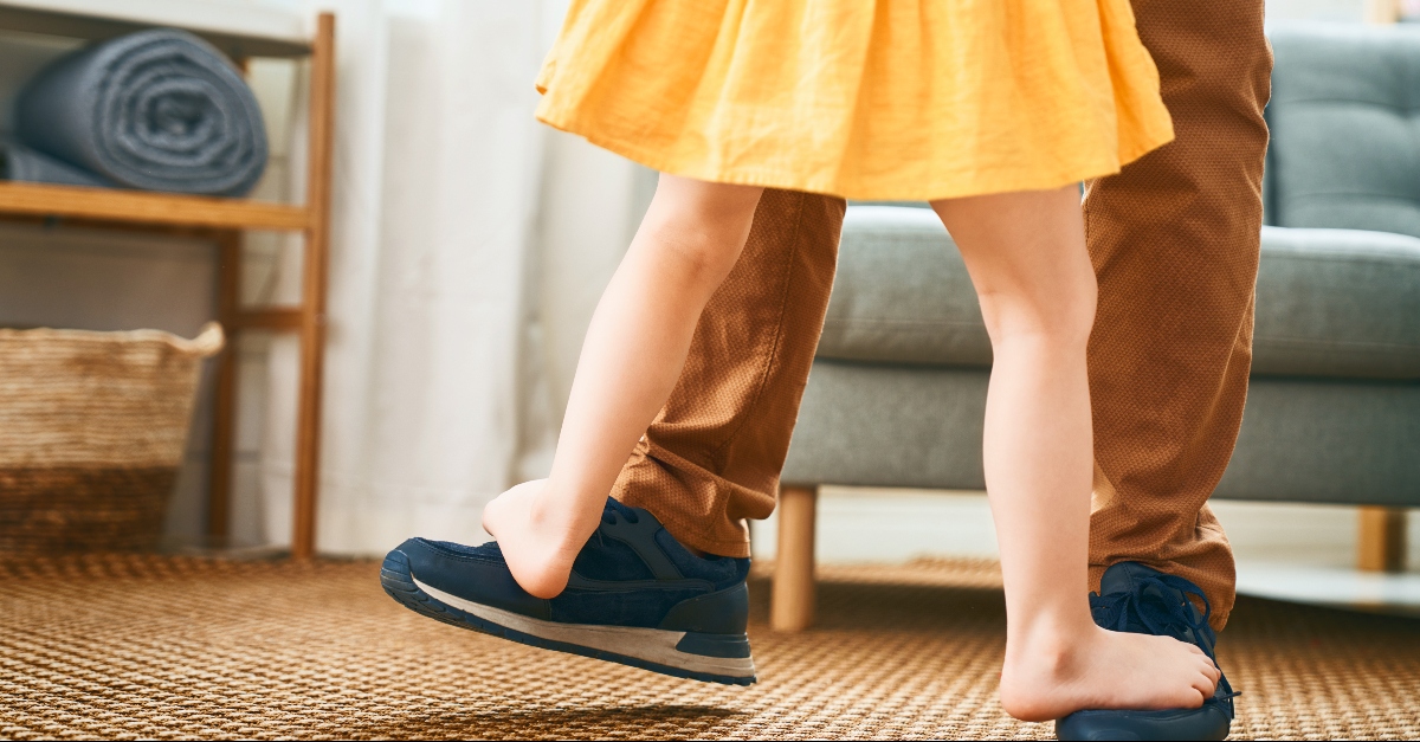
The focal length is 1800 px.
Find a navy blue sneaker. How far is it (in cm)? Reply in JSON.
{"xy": [598, 600], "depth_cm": 135.2}
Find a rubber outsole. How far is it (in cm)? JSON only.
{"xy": [473, 623], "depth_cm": 131.1}
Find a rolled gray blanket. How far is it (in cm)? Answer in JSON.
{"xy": [147, 114], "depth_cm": 227.3}
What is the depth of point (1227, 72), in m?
1.43
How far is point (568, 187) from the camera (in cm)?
262.2
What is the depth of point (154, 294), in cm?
265.9
